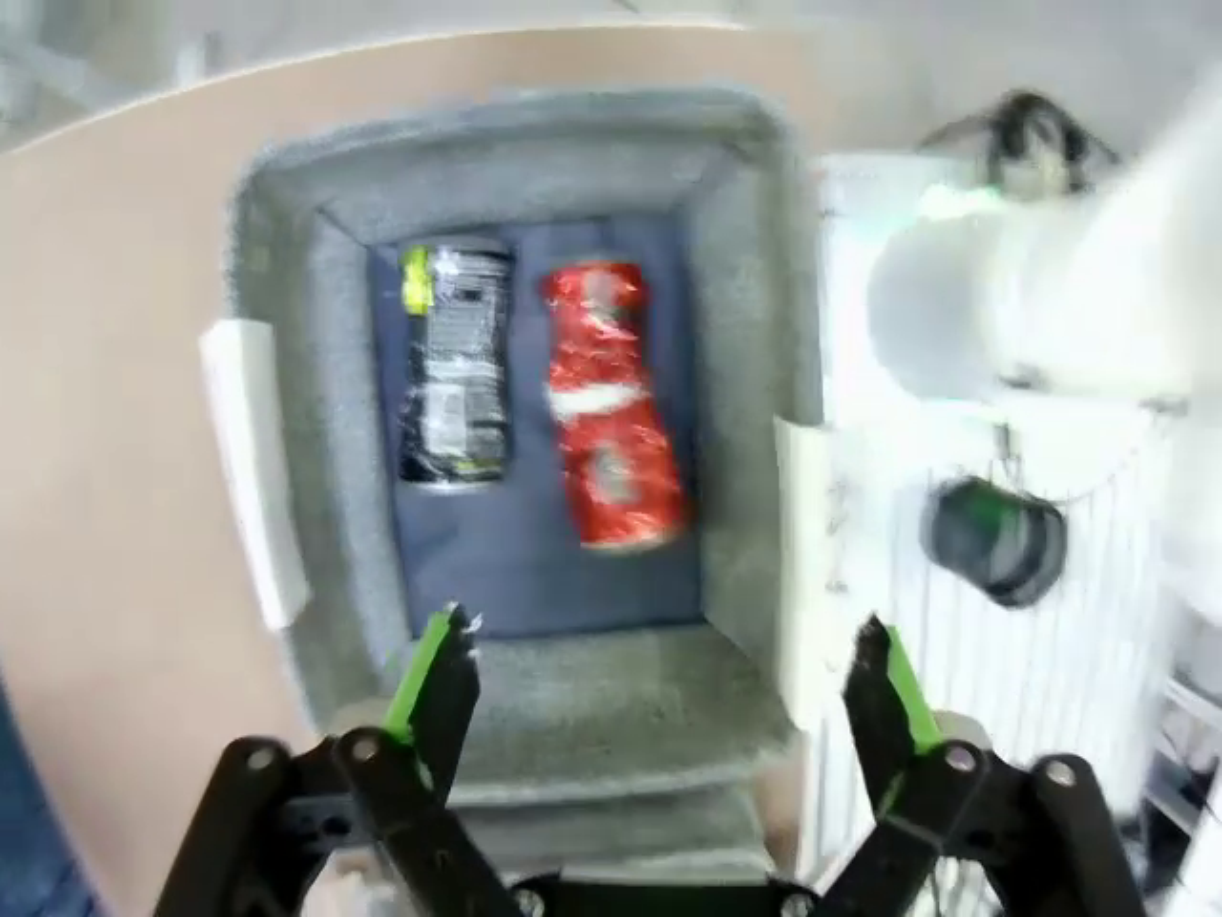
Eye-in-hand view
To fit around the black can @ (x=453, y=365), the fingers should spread 0.042 m.
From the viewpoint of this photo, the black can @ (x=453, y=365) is 0.297 m away.
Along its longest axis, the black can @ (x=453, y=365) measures 0.105 m.
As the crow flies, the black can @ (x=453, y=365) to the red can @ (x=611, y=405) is 0.072 m.
